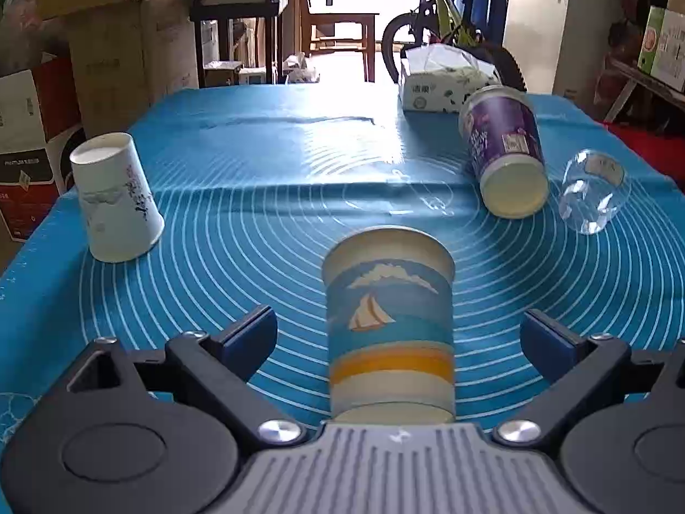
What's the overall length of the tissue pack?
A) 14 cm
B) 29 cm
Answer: A
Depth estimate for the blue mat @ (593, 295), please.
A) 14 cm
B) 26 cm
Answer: B
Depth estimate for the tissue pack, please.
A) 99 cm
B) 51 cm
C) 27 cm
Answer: B
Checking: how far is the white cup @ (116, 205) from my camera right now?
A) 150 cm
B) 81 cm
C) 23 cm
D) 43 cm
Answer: C
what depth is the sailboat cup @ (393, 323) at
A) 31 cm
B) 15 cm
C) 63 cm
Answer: B
